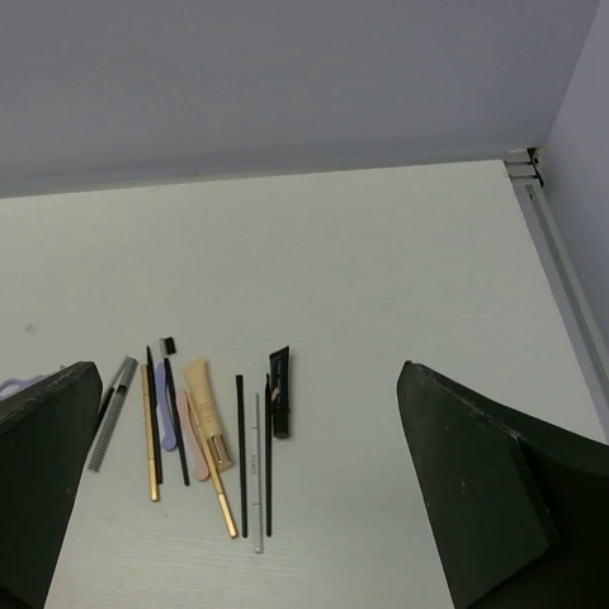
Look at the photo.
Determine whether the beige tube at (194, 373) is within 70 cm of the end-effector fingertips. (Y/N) Y
